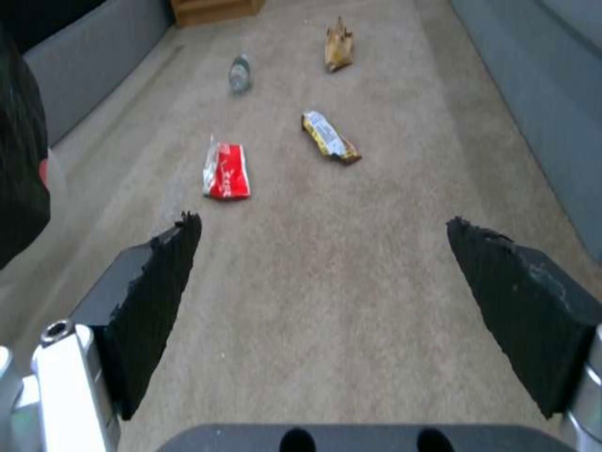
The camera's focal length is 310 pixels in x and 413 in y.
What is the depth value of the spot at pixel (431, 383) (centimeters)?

36.7

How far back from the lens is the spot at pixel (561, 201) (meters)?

0.492

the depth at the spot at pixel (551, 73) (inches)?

19.9

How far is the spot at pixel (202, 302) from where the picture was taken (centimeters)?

49.3

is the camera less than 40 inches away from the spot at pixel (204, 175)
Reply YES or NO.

YES.

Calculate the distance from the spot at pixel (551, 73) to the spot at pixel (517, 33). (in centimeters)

15.1

